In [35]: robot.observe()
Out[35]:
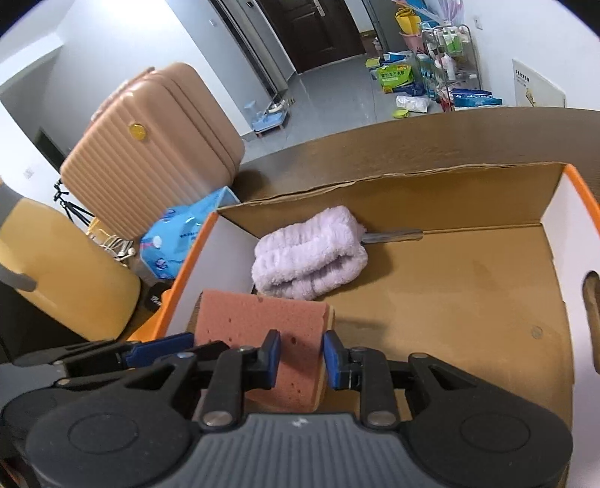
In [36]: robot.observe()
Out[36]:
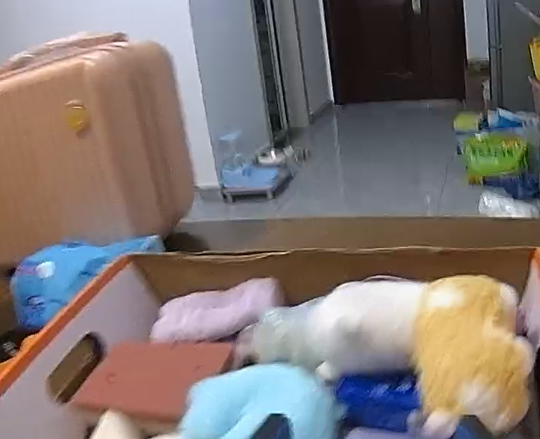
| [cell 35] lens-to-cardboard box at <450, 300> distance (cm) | 18.8 |
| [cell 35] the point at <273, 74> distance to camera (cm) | 295.1 |
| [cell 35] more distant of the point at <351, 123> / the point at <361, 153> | point at <351, 123> |
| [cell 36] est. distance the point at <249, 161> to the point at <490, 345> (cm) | 313.7 |
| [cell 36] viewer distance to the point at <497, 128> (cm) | 267.6 |
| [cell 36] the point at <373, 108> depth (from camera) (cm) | 457.2 |
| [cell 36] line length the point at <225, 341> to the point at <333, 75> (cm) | 454.7 |
